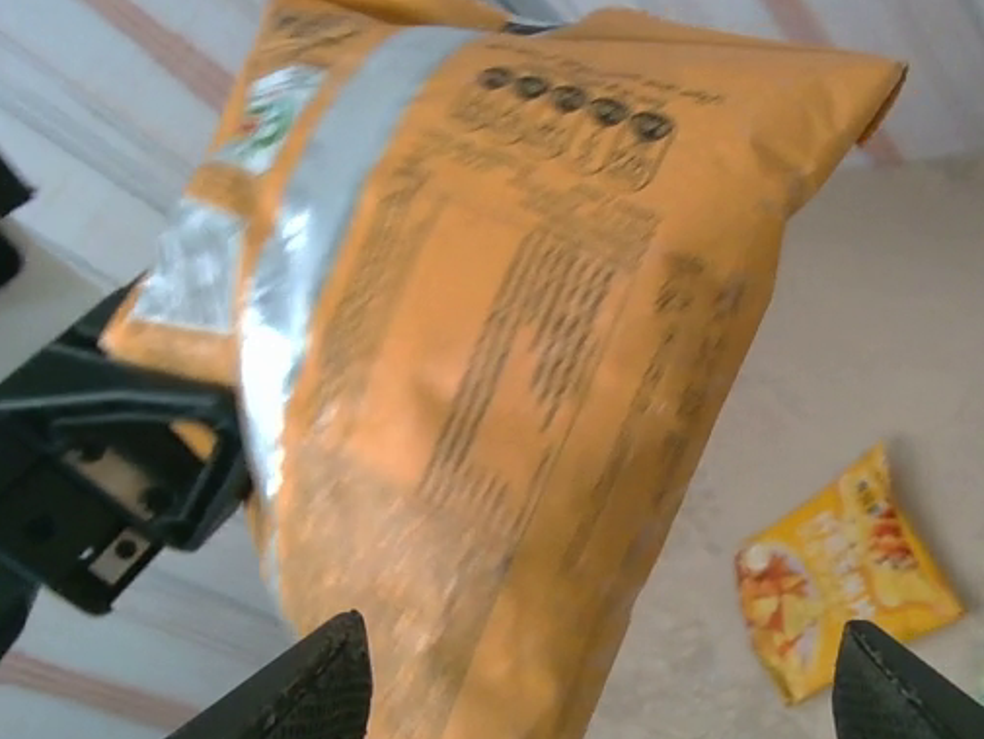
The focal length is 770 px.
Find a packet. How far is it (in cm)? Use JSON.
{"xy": [842, 558], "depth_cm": 52.3}
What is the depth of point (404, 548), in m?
0.128
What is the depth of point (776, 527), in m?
0.576
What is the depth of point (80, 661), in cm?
69.4
